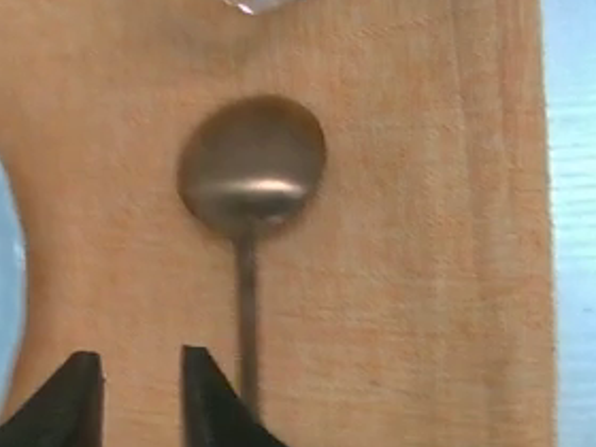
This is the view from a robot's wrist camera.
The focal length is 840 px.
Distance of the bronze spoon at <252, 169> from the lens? 10.3 inches
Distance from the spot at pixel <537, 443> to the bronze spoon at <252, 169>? 4.5 inches
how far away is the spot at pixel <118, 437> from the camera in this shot 10.8 inches
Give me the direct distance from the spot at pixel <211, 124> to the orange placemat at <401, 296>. 3.2 inches
